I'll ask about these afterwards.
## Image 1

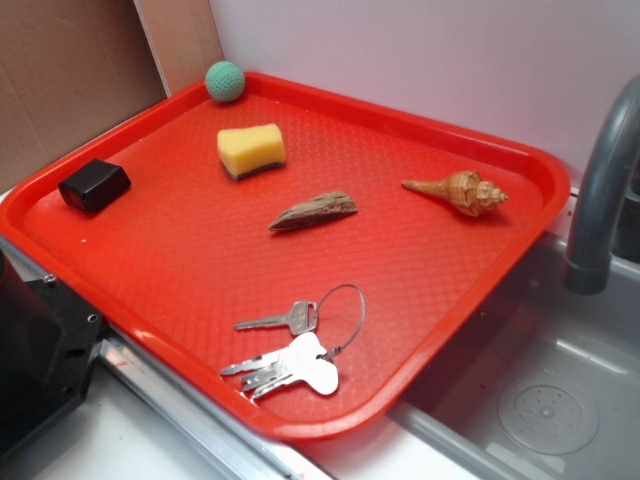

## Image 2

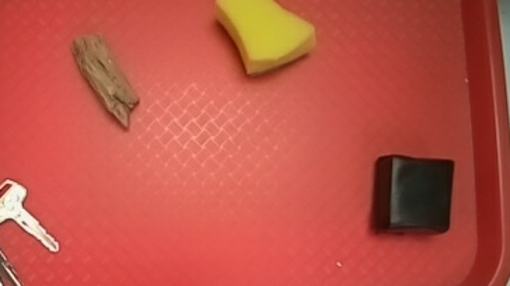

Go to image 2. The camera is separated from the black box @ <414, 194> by 0.28 m.
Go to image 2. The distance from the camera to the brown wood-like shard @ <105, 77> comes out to 0.28 m.
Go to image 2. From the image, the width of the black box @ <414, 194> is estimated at 0.05 m.
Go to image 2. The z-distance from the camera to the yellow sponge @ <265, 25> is 0.27 m.
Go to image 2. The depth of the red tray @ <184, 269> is 0.29 m.
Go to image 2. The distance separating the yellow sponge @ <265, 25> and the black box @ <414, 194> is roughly 0.14 m.
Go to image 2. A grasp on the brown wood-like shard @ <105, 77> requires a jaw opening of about 0.02 m.
